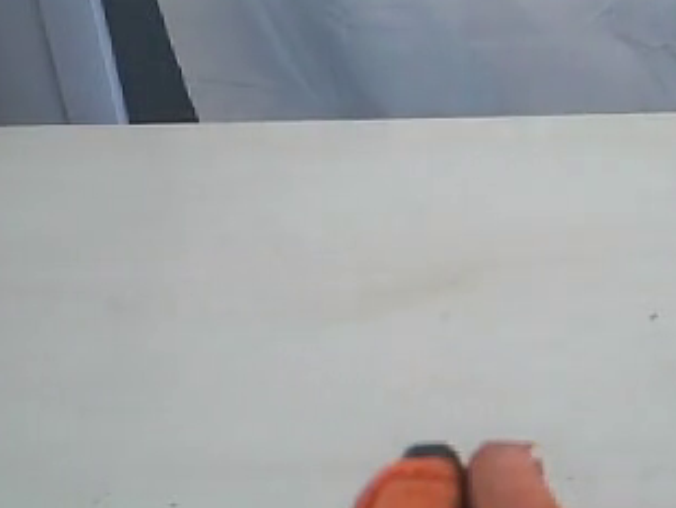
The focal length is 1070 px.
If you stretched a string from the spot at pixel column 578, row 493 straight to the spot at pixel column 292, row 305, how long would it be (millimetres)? around 184 mm
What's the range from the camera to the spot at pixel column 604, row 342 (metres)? around 0.469 m
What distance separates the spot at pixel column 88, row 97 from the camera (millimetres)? around 1113 mm
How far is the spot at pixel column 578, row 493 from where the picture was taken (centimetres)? around 38.9 cm
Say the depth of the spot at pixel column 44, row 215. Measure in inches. around 24.9 in
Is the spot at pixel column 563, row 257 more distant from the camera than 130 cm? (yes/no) no
